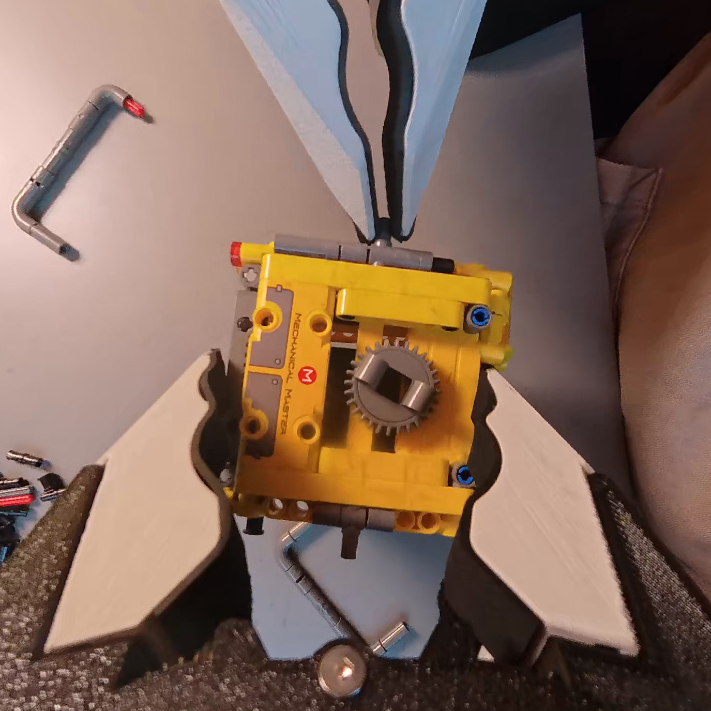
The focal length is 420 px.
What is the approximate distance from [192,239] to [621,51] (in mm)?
324

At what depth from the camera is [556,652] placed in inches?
2.17

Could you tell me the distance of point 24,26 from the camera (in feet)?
0.77

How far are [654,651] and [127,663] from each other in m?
0.07

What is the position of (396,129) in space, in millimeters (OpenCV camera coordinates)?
(10, -57, 116)

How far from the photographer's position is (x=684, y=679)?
0.05 m

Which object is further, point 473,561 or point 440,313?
point 440,313

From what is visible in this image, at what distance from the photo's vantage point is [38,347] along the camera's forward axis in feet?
0.72

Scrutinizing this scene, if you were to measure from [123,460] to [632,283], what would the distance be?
0.894 ft

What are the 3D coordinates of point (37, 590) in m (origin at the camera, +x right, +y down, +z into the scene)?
(-0.050, 0.037, 0.061)

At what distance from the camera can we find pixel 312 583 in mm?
217

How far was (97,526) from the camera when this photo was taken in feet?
0.24

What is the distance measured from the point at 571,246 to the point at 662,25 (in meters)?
0.20

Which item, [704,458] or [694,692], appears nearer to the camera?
[694,692]

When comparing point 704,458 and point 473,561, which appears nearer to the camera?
point 473,561

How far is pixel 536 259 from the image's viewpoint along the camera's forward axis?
249mm

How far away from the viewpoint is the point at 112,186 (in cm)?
23.1

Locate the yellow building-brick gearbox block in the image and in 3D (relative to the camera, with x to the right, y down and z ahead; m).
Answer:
[374,394], at (0.005, 0.013, 0.123)
